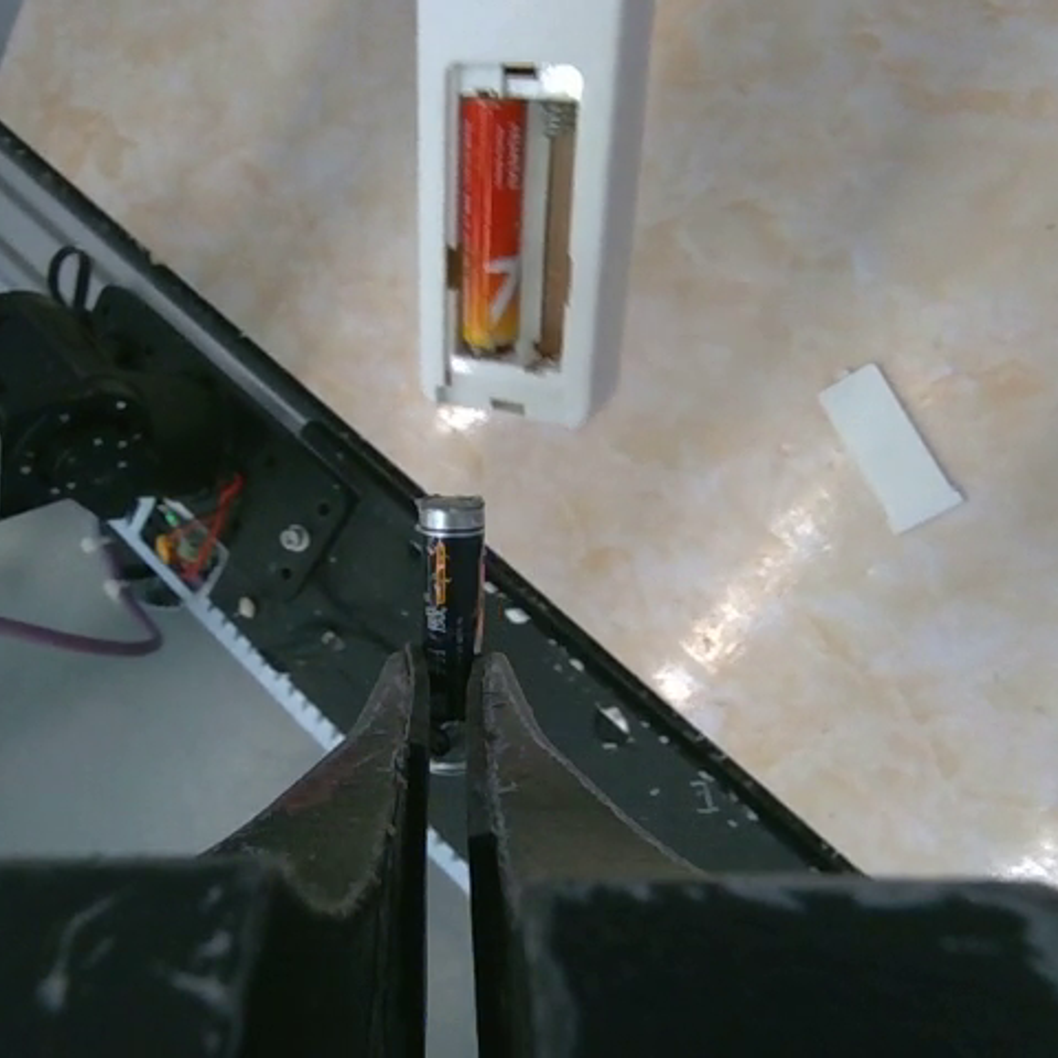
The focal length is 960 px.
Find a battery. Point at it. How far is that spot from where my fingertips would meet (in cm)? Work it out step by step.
Where the fingertips would meet: pixel (455, 667), depth: about 14.9 cm
Battery: pixel (490, 115), depth: about 15.5 cm
Forward = object depth - fingertip depth = 15.5 - 14.9 = 0.6 cm
Right of the fingertips: about 0.5 cm
Down from the fingertips: about -8.9 cm
Total distance = sqrt(forward^2 + right^2 + down^2) = sqrt(0.6^2 + 0.5^2 + (-8.9)^2) = 8.9 cm
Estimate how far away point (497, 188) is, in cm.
16.0
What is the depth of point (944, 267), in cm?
34.4
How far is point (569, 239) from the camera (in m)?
0.159
